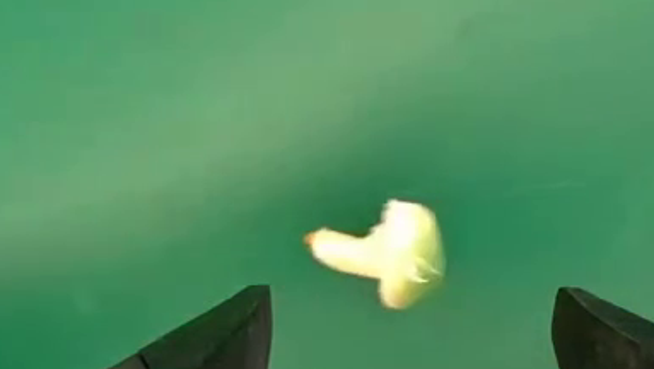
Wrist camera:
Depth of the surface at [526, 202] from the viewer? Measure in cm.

~16.0 cm.

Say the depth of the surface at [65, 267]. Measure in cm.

~17.9 cm.

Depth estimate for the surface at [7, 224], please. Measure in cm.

~17.9 cm.

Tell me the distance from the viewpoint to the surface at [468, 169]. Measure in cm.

~16.1 cm.

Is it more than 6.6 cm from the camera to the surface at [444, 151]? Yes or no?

Yes.

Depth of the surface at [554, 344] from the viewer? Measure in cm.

~9.4 cm.

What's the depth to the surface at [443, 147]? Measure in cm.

~16.1 cm.

